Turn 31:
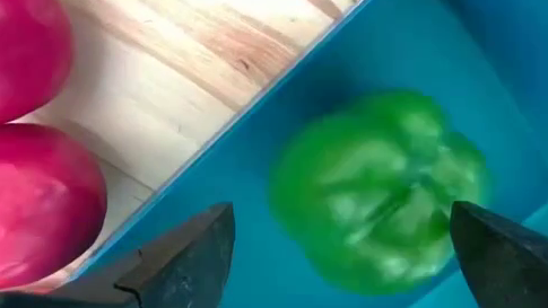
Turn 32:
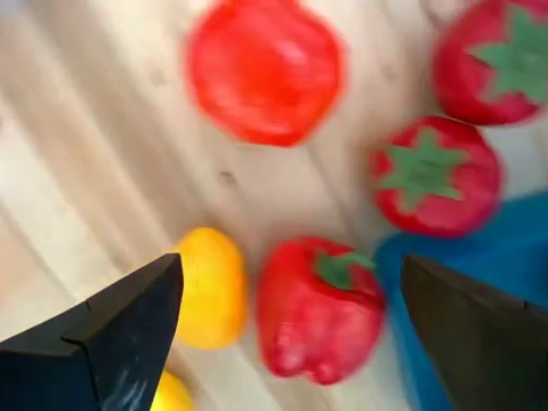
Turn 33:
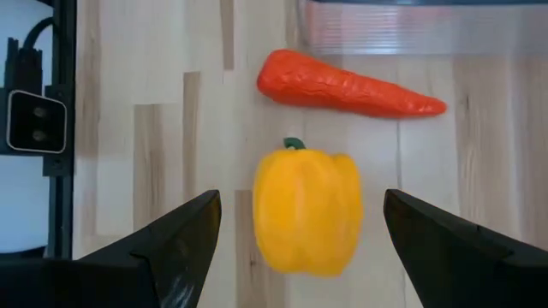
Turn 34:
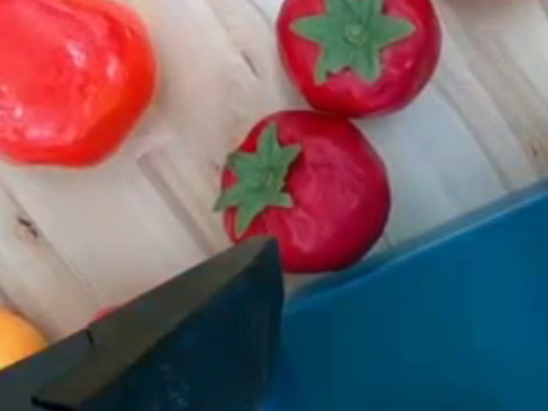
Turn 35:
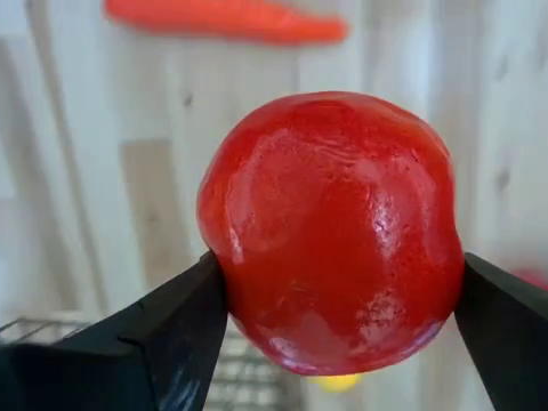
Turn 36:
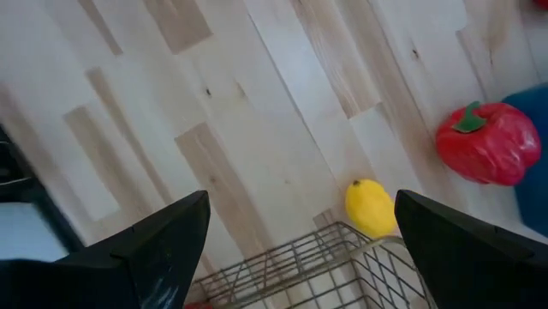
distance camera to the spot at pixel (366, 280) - 33.1 cm.
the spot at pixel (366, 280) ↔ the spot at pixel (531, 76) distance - 30.9 cm.
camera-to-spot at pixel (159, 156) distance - 29.5 cm.
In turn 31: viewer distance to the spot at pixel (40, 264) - 14.7 cm.
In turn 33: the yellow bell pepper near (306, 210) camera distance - 15.4 cm.
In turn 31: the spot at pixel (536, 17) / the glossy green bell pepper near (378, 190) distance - 8.7 cm.
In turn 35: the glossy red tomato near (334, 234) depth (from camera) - 8.0 cm.
